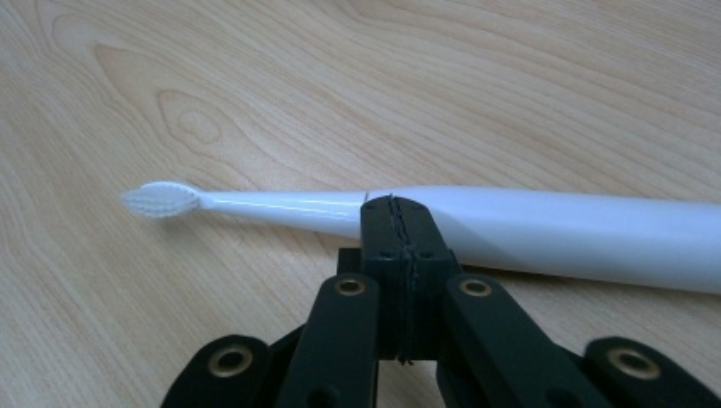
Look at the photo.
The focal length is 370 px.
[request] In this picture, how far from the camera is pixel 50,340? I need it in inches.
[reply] 4.8 inches.
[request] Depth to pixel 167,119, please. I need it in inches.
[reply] 6.4 inches.
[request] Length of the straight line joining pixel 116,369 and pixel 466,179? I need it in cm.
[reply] 13.2 centimetres.
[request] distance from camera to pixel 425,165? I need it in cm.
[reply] 13.9 centimetres.
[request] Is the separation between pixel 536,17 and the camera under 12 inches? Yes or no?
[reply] Yes.
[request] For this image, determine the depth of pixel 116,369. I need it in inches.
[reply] 4.5 inches.
